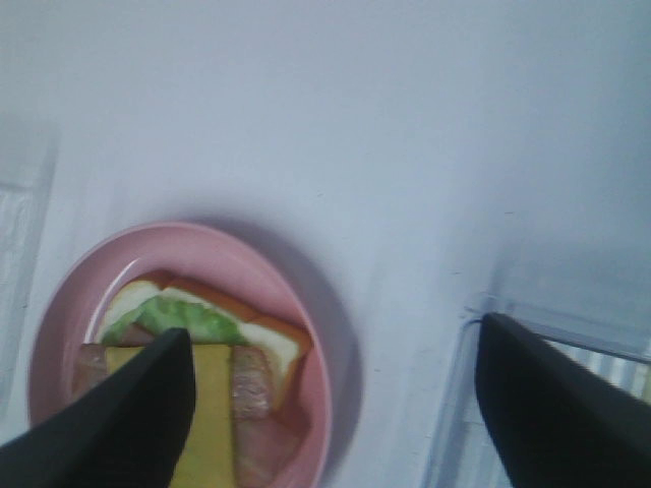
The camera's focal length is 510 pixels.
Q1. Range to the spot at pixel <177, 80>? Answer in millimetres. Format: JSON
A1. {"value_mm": 346}

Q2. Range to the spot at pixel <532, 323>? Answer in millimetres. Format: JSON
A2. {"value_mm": 282}

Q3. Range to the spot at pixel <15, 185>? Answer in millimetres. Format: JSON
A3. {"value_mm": 383}

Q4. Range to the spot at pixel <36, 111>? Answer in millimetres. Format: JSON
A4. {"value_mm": 380}

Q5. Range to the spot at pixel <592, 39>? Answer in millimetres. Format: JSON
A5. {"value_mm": 274}

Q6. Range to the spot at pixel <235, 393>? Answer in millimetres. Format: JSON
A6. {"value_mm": 299}

